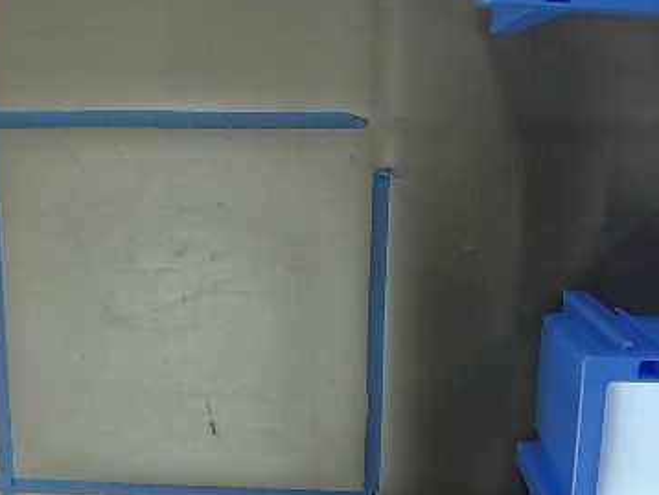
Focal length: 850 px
Depth estimate for the point at (43, 293), please. (Unit: centimetres) -> 52.4 centimetres.
So how far away from us is the point at (358, 302) in this picture in centimetres? -> 51.8 centimetres.
Estimate, in the real 3D scene, the distance from the point at (155, 144) to the point at (394, 207). (Unit: centimetres) -> 14.7 centimetres.
Distance of the point at (253, 464) from the lens in centimetres? -> 53.8 centimetres.
From the camera, how far is the point at (394, 207) in centimetres? -> 50.7 centimetres.
what depth is the point at (157, 15) at
(Unit: centimetres) -> 49.4 centimetres.
What distance is the point at (181, 427) from the camera at in centimetres? -> 53.5 centimetres.
How far off is the point at (155, 144) from whoever took this picture in centimetres? -> 50.6 centimetres.
